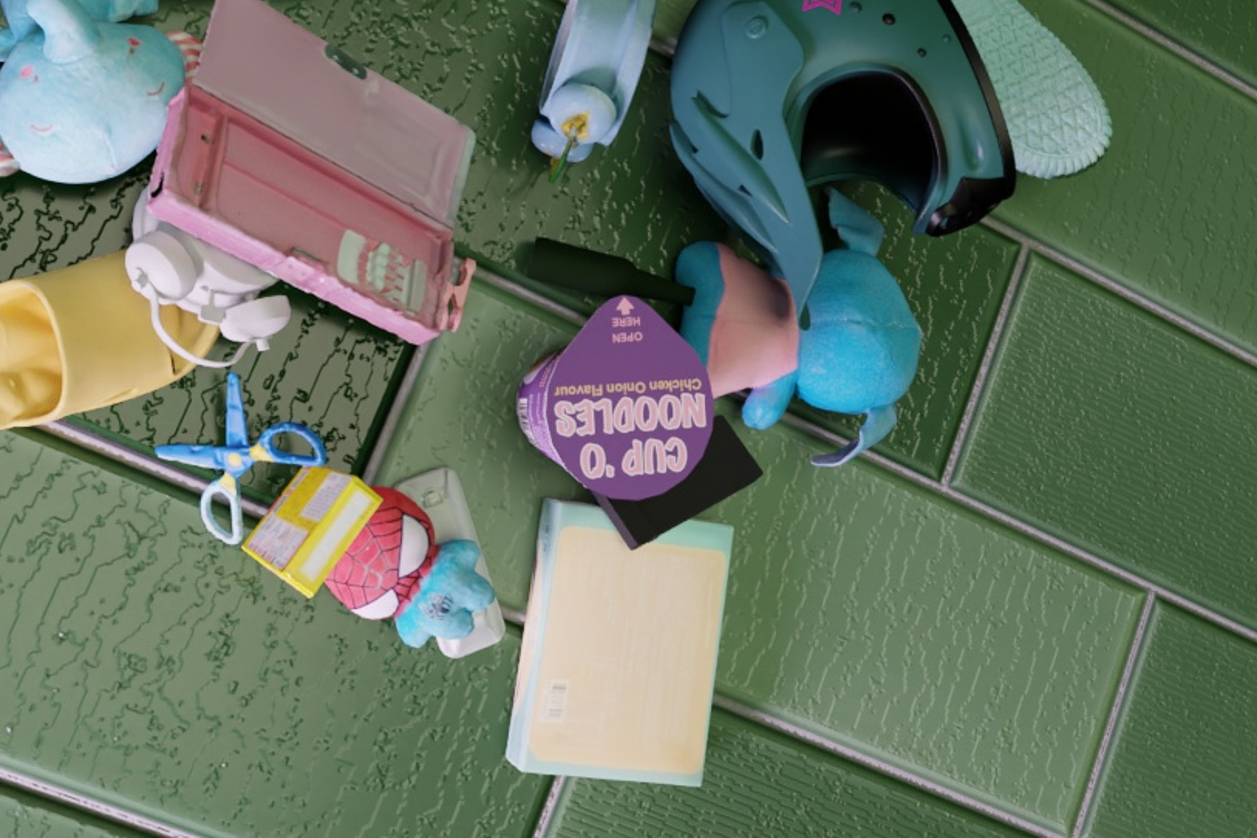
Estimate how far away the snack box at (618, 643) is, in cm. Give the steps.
Edge pixels: (596, 506), (560, 776)
True size: about 20.0 cm
Size in the image = sqrt((596 - 560)^2 + (776 - 506)^2) = 272 px
Focal length: about 1420 px
Distance = focal length * true size / size in the image = 1420 * 20.0 / 272 = 104.4 cm
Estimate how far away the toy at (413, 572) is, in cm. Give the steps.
Edge pixels: (348, 545), (502, 634)
True size: about 12.3 cm
Size in the image = sqrt((502 - 348)^2 + (634 - 545)^2) = 178 px
Distance = focal length * true size / size in the image = 1420 * 12.3 / 178 = 98.1 cm
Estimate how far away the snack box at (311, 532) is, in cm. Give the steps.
Edge pixels: (356, 477), (281, 580)
True size: about 8.4 cm
Size in the image = sqrt((356 - 281)^2 + (580 - 477)^2) = 127 px
Distance = focal length * true size / size in the image = 1420 * 8.4 / 127 = 93.9 cm
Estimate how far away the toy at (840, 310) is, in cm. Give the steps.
Edge pixels: (728, 248), (816, 466)
True size: about 17.9 cm
Size in the image = sqrt((816 - 728)^2 + (466 - 248)^2) = 235 px
Distance = focal length * true size / size in the image = 1420 * 17.9 / 235 = 108.2 cm
